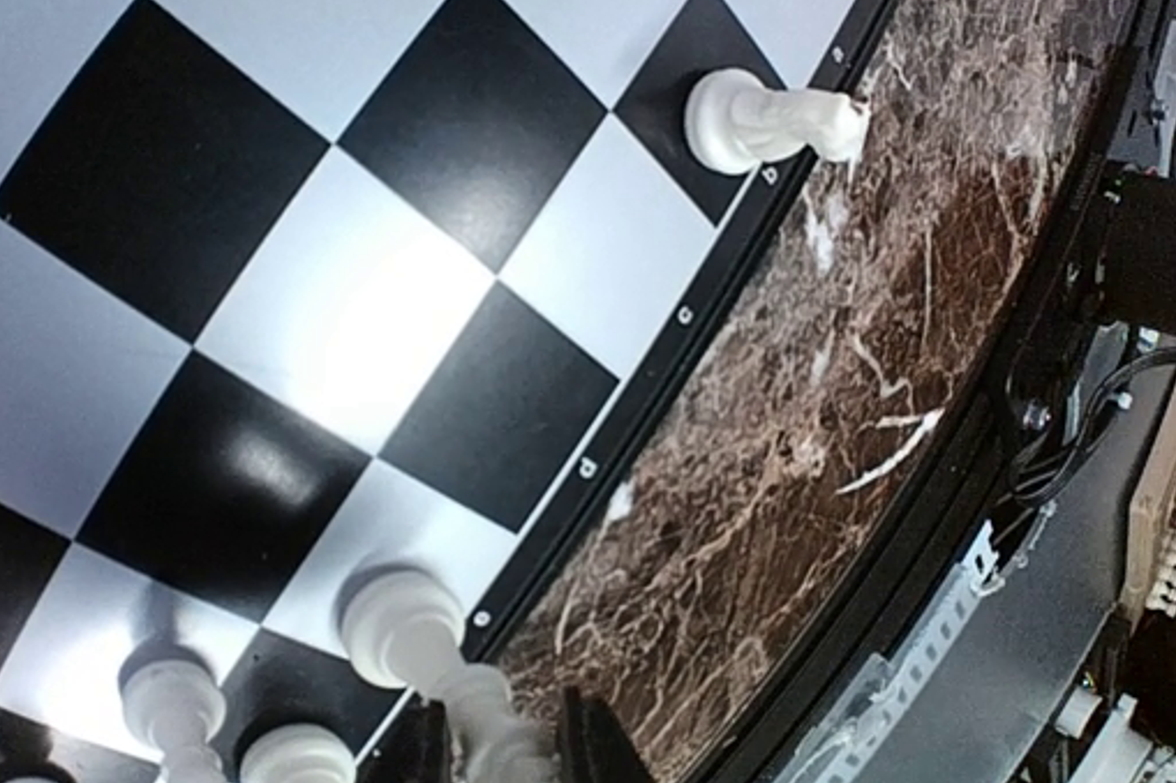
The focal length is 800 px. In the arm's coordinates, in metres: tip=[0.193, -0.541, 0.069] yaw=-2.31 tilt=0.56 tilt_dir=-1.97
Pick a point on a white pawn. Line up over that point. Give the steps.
White pawn: at (745, 125)
Where the gripper would land: (448, 668)
Offset right in the image ≈ 0.056 m
Offset up in the image ≈ 0.074 m
Image right, in the arm's axes = (cos(yaw), sin(yaw)) = (cos(-2.31), sin(-2.31)) = (-0.674, -0.739)
Image up, in the arm's axes = (-sin(yaw), cos(yaw)) = (0.739, -0.674)
Move = offset right × image right + offset up × image up = 0.056 × (-0.674, -0.739) + 0.074 × (0.739, -0.674) = (0.017, -0.091) m
New position = tip + move = (0.193, -0.541) + (0.017, -0.091) = (0.210, -0.632) m
Length of the move = √(0.017² + (-0.091)²) = 0.093 m
Lined up before moving (within 0.02 m)? 0.093 ≥ 0.02, so no
